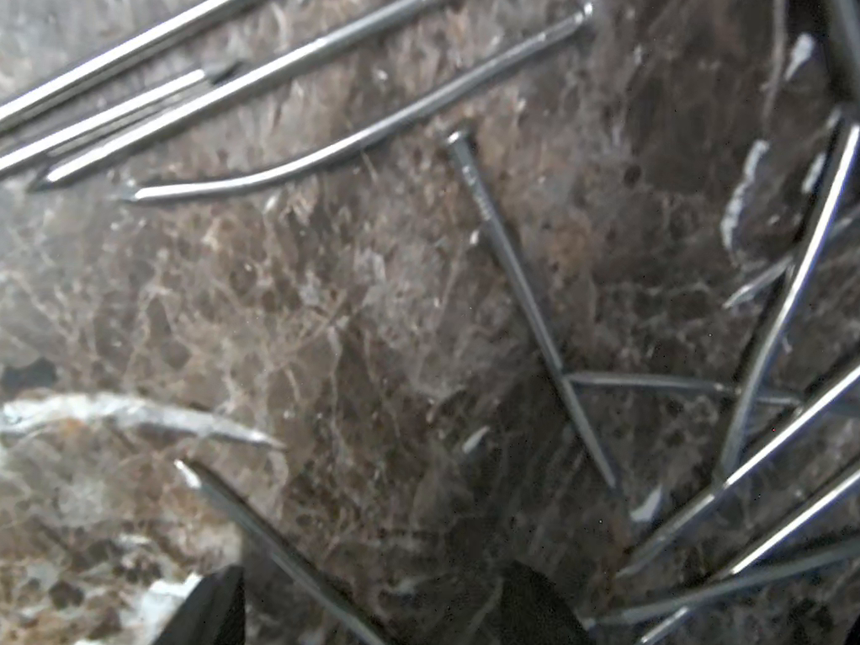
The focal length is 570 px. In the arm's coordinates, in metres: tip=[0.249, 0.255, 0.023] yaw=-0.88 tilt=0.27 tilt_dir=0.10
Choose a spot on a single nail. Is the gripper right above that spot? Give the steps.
Single nail: at (319, 585)
Spot straight below the gripper: (360, 545)
Error right in the picture ≈ -0.009 m
Error up in the picture ≈ -0.007 m
Picture right, in the arm's axes = (cos(yaw), sin(yaw)) = (cos(-0.88), sin(-0.88)) = (0.637, -0.771)
Picture up, in the arm's axes = (-sin(yaw), cos(yaw)) = (0.771, 0.637)
Move = error right × picture right + error up × picture up = -0.009 × (0.637, -0.771) + (-0.007) × (0.771, 0.637) = (-0.011, 0.002) m
Goal = tip + move = (0.249, 0.255) + (-0.011, 0.002) = (0.238, 0.257) m
Length of the move = √((-0.011)² + 0.002²) = 0.011 m
Lined up (within 0.02 m)? 0.011 < 0.02, so yes
